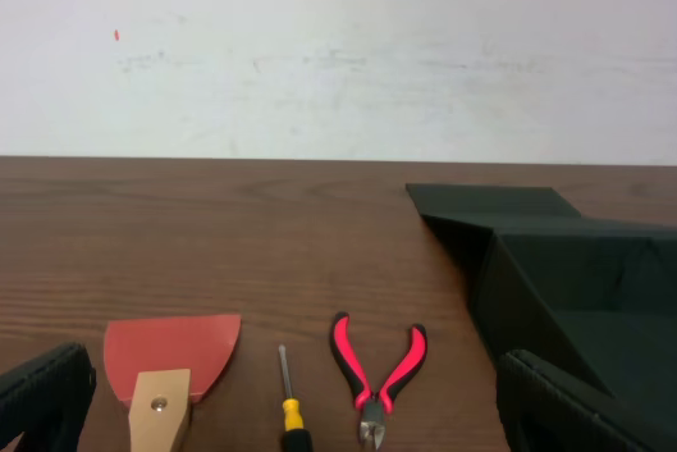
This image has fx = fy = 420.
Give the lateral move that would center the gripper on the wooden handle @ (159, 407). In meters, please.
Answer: 0.085 m left.
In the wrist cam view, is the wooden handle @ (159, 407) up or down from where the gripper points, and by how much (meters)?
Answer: 0.143 m down.
